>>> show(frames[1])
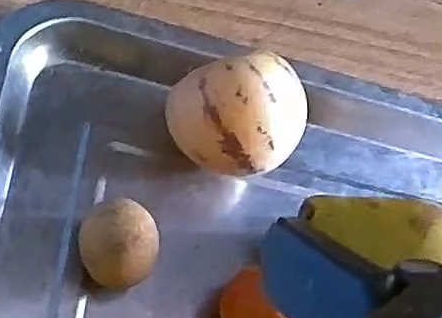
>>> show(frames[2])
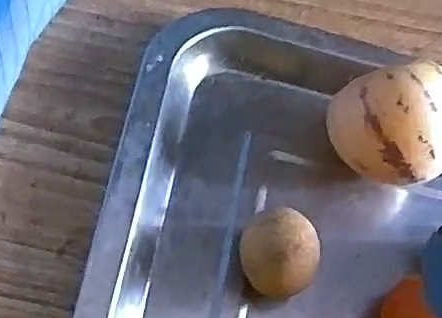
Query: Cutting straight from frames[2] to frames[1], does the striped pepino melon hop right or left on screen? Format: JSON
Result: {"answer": "left"}
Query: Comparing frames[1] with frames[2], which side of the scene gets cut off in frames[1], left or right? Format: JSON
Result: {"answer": "left"}
